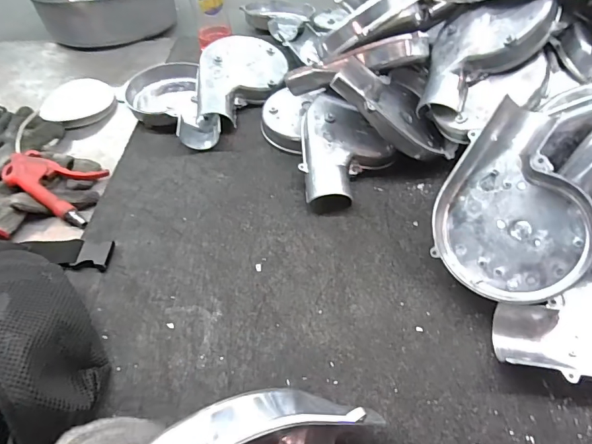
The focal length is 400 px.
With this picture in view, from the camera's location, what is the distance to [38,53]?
2.756 ft

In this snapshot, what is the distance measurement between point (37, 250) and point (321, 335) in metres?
0.36

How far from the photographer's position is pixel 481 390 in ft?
1.20

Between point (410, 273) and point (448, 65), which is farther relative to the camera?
point (448, 65)

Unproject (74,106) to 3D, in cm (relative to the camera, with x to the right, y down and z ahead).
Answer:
(-36.8, -19.2, 68.7)

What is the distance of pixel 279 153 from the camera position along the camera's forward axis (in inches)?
23.27

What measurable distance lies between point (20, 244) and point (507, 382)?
1.880ft

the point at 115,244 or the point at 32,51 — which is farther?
the point at 32,51

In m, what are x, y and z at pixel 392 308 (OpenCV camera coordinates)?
(0.105, 0.094, 0.426)

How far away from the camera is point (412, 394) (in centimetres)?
37.0

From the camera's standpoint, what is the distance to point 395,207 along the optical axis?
514 millimetres

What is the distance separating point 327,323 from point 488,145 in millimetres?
261

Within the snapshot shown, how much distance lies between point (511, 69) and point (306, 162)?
0.923 ft

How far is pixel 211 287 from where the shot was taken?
460 mm

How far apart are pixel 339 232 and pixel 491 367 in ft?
0.72

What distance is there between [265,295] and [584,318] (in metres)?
0.33

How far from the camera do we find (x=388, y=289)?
0.44 meters

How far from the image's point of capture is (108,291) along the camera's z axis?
470 millimetres

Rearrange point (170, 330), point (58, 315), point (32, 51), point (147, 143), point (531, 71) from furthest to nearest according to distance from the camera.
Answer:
point (32, 51), point (147, 143), point (531, 71), point (170, 330), point (58, 315)

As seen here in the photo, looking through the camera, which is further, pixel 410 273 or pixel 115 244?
pixel 115 244

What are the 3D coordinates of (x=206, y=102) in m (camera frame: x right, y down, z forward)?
(-0.136, -0.183, 0.624)

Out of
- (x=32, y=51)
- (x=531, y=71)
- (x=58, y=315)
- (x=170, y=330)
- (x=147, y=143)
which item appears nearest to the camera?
(x=58, y=315)

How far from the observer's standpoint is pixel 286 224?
1.674 feet
